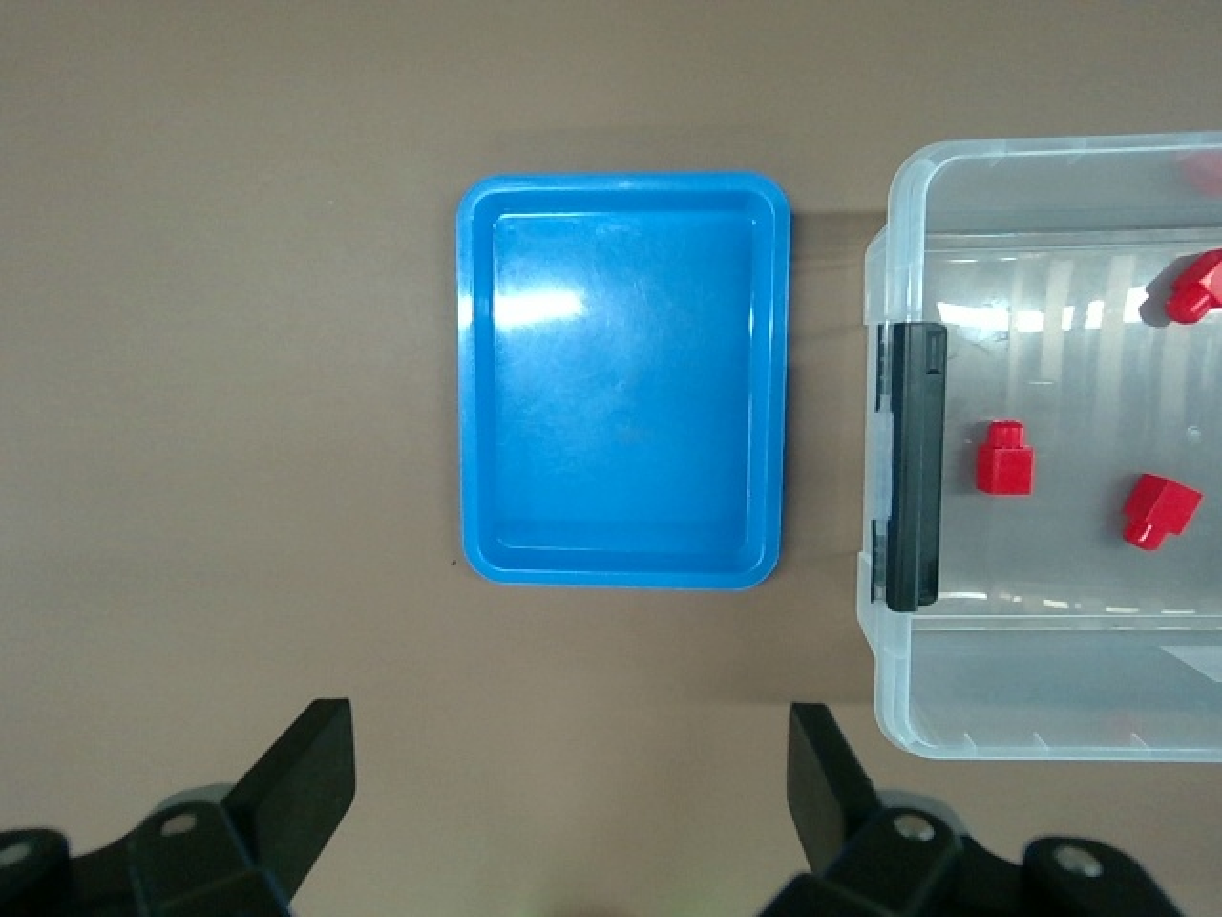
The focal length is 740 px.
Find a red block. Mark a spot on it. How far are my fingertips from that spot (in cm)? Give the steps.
Where the fingertips would meet: pixel (570, 746), depth ≈ 16.4 cm
Red block: pixel (1159, 507), depth ≈ 57.9 cm
Ahead = object depth − fingertip depth = 57.9 − 16.4 = 41.5 cm
Right of the fingertips ≈ 43.9 cm
Down from the fingertips ≈ -3.0 cm
Total distance = √(ahead² + right² + down²) = √(41.5² + 43.9² + (-3.0)²) = 60.5 cm
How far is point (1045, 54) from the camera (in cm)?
57.2
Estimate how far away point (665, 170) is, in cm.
60.2
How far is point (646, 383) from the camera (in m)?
0.625
